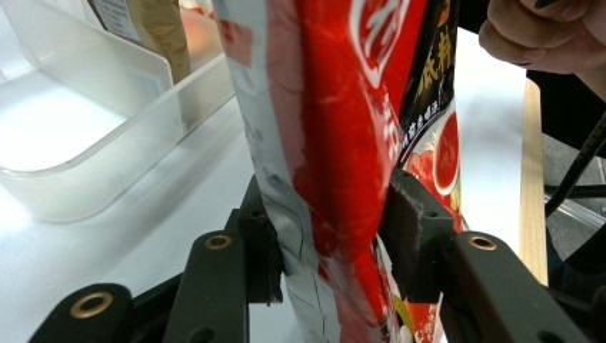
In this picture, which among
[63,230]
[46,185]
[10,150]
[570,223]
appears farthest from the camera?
[570,223]

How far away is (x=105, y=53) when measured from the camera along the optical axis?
0.572 ft

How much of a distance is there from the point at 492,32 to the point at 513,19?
0.73 inches

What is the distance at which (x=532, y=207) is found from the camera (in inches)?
9.93

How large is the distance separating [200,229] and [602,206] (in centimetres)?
172.4

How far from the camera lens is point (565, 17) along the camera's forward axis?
0.559 feet

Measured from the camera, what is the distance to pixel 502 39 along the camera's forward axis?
19.5cm

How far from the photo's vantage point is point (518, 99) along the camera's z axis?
361 mm

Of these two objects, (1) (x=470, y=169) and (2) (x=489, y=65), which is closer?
(1) (x=470, y=169)

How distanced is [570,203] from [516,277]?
160.6 cm

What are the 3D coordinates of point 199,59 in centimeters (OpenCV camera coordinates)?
(-7.1, -7.7, 21.2)

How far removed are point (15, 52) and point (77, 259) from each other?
0.530 feet

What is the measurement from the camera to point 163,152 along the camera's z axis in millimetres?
192

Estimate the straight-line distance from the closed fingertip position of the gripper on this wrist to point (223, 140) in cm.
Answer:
12.9

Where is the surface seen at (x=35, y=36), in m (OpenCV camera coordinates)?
(-0.172, -0.087, 0.198)

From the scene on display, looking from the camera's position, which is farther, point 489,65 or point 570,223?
point 570,223

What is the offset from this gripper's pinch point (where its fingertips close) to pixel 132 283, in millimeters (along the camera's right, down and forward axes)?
(-92, 47, 35)

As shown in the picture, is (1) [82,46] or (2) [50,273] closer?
(2) [50,273]

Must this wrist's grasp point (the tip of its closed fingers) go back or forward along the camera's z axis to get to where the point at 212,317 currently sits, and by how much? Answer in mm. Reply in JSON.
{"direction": "back", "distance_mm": 62}

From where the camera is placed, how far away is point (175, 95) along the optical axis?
0.550ft

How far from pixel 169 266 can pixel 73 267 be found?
0.141 feet

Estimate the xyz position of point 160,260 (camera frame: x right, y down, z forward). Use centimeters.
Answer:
(-7.3, 4.6, 15.9)

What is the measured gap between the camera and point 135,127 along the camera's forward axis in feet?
0.493

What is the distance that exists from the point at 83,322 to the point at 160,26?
14.1 centimetres

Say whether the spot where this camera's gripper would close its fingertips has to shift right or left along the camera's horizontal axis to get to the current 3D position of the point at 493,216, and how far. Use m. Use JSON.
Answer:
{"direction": "right", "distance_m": 0.134}

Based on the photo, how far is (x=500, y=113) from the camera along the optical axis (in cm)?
33.0

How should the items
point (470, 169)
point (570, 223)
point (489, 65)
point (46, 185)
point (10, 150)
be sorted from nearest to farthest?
1. point (46, 185)
2. point (10, 150)
3. point (470, 169)
4. point (489, 65)
5. point (570, 223)
